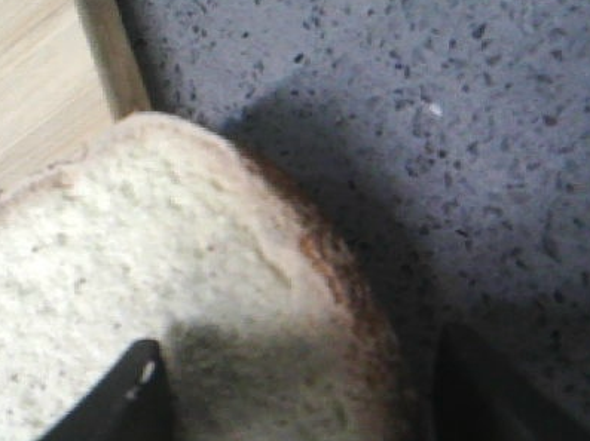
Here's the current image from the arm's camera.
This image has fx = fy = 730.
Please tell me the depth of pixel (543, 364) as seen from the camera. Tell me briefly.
About 127 mm from the camera.
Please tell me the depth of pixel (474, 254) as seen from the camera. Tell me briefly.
About 136 mm from the camera.
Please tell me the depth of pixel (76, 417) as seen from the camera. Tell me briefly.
About 91 mm from the camera.
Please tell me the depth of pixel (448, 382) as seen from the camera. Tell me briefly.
About 109 mm from the camera.
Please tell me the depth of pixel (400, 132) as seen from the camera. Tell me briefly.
About 147 mm from the camera.
